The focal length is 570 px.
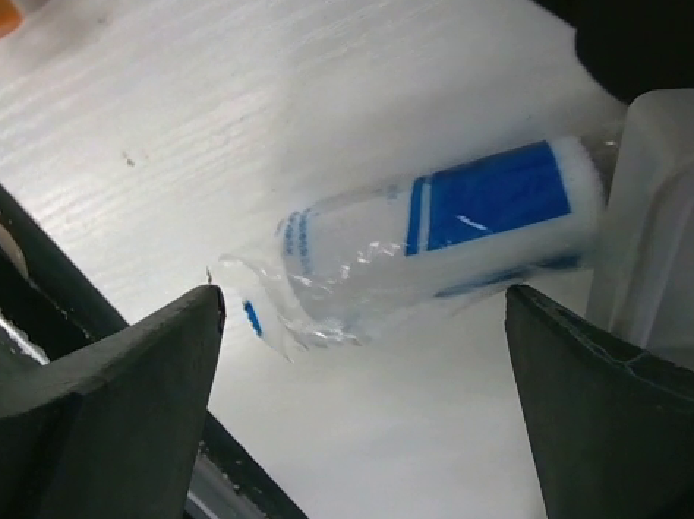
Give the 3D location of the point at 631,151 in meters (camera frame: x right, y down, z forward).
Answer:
(0.058, -0.022, 0.112)

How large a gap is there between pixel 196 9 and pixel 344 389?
0.450 feet

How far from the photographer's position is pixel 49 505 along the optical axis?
2.76 inches

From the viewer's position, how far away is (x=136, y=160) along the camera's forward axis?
170 millimetres

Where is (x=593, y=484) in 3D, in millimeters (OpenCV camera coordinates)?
(40, 36, 92)

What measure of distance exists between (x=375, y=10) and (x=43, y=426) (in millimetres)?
113

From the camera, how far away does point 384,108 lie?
0.15 metres

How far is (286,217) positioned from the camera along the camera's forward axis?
0.570 ft

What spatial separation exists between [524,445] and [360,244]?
0.384 ft

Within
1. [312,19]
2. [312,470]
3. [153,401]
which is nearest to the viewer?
[153,401]

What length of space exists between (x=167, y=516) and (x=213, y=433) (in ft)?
0.52

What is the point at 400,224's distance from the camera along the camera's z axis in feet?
0.50

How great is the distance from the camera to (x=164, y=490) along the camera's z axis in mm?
109

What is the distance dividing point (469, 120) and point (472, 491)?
0.16 m

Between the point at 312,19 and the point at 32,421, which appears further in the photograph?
the point at 312,19

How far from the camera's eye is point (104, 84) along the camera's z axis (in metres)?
0.16

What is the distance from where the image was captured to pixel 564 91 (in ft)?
0.46

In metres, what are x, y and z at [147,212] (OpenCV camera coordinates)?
(-0.062, -0.015, 0.180)

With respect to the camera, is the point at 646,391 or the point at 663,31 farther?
the point at 663,31

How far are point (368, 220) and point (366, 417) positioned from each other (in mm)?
96

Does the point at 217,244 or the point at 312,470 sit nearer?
the point at 217,244

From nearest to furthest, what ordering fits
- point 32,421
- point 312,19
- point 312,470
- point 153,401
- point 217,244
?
point 32,421, point 153,401, point 312,19, point 217,244, point 312,470

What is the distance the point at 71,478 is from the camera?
0.07 m
